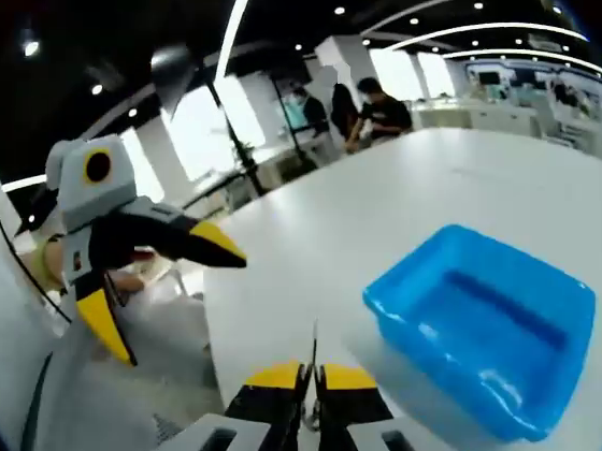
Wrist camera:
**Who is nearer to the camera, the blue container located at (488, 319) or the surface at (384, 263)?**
The blue container located at (488, 319) is in front.

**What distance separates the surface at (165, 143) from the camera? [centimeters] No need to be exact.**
It's about 340cm away.

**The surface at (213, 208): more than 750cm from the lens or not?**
No.

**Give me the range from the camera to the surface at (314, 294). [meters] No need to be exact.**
It's roughly 0.26m from the lens.

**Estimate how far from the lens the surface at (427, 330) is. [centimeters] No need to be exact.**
Roughly 16cm.

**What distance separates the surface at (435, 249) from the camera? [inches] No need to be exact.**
Maybe 7in.

